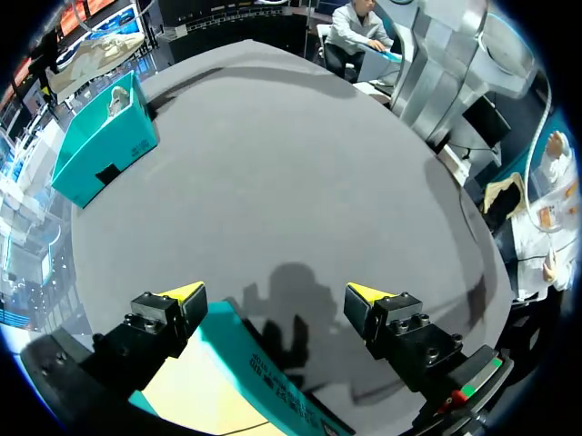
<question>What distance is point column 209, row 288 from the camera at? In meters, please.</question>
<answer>Somewhere near 0.268 m.</answer>
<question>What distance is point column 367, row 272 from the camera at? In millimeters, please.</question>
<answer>About 285 mm.</answer>
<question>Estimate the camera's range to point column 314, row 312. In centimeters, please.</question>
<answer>Roughly 26.1 cm.</answer>
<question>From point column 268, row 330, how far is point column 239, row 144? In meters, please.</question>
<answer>About 0.350 m apart.</answer>
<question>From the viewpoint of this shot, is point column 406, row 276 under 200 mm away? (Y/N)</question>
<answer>N</answer>
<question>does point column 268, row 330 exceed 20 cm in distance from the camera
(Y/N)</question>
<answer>Y</answer>
